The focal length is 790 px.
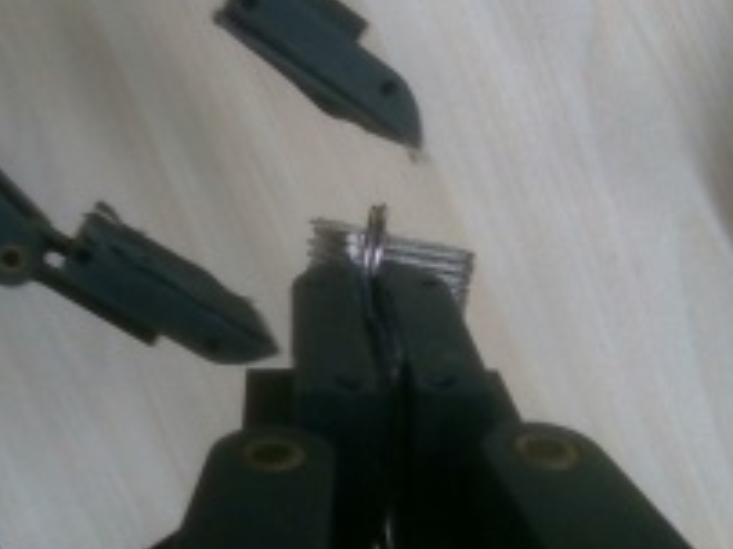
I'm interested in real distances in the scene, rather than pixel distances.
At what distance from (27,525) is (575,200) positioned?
21.8 centimetres

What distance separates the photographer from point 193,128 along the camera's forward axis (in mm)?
256

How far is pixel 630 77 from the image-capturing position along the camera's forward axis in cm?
25.6

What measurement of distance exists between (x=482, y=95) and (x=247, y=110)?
0.249 ft

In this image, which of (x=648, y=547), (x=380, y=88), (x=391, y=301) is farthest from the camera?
(x=380, y=88)

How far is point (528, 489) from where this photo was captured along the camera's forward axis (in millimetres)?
68

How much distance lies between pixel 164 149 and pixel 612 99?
145 mm

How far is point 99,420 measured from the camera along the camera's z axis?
0.866ft

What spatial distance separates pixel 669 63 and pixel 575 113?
0.032m

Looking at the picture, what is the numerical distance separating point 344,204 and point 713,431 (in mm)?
141

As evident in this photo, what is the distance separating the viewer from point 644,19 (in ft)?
0.836

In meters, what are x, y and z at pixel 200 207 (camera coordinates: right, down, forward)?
(-0.056, -0.022, 0.258)

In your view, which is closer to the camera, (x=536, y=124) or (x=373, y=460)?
(x=373, y=460)

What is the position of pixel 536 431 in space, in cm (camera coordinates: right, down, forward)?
(1.6, 1.5, 7.7)

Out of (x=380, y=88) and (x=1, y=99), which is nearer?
(x=380, y=88)

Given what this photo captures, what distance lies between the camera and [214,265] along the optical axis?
0.260 m

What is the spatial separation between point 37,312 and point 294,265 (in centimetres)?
9.0

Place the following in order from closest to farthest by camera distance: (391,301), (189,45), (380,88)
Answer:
(391,301)
(380,88)
(189,45)

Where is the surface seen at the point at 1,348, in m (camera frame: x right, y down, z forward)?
(-0.127, 0.026, 0.262)

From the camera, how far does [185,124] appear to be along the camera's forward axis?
0.256 m

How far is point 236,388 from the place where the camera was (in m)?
0.262

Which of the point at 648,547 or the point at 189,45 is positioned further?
the point at 189,45

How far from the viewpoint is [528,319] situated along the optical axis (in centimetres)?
26.3
